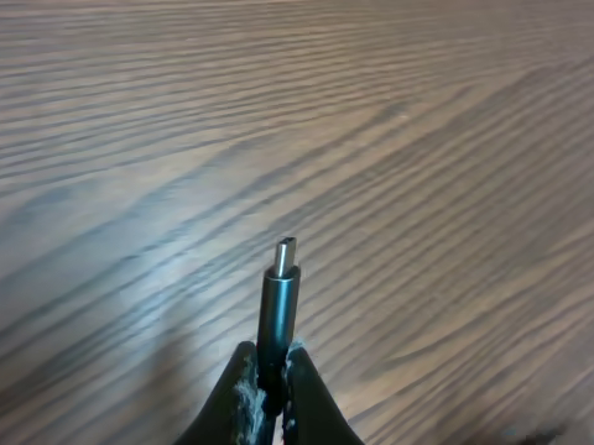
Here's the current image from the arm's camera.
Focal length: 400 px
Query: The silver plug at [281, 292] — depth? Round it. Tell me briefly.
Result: The camera is 0.09 m from the silver plug at [281, 292].
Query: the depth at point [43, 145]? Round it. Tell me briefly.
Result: Depth: 0.15 m.
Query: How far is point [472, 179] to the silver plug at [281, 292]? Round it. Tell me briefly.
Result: Somewhere around 0.20 m.
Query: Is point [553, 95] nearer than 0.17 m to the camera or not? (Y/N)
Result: N
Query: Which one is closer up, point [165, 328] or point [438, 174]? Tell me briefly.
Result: It looks like point [165, 328] is nearer.
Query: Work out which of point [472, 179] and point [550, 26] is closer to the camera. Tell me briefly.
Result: Point [472, 179] is closer.
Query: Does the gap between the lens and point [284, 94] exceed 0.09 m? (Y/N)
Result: Y
